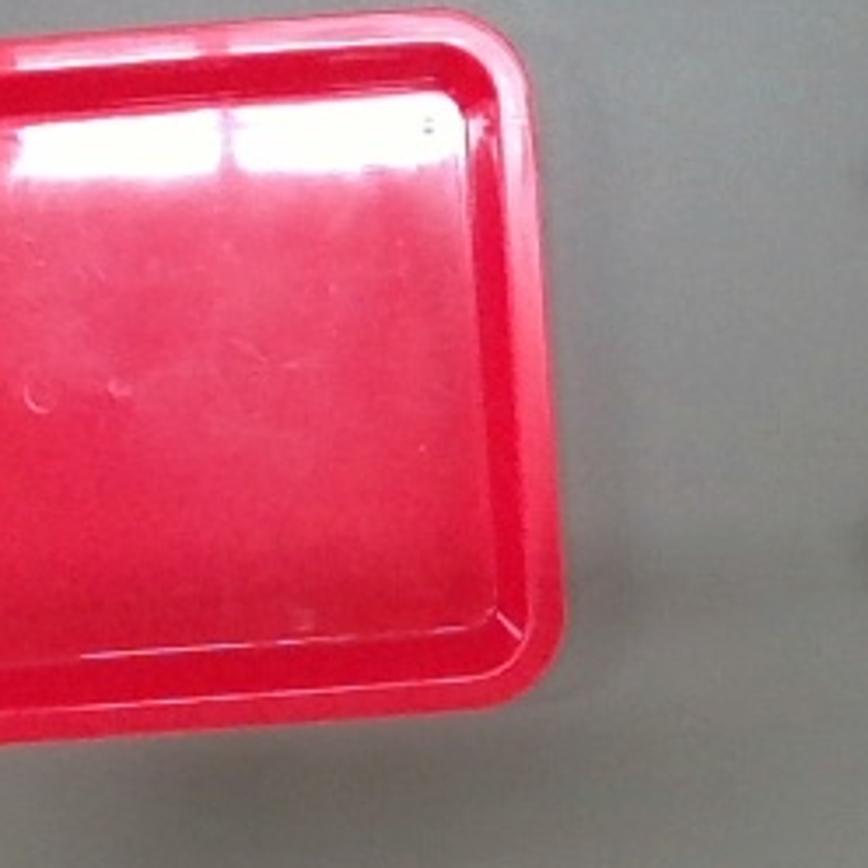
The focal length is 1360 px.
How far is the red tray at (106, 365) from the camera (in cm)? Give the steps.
Real span: about 26.2 cm
Edges: (76, 35), (127, 733)
Span in pixels = sqrt((127 - 76)^2 + (733 - 35)^2) = 700 px
Distance = focal length * real span / span in pixels = 1360 * 26.2 / 700 = 50.9 cm
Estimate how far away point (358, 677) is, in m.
0.529
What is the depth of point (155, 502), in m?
0.543
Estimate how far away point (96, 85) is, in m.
0.508
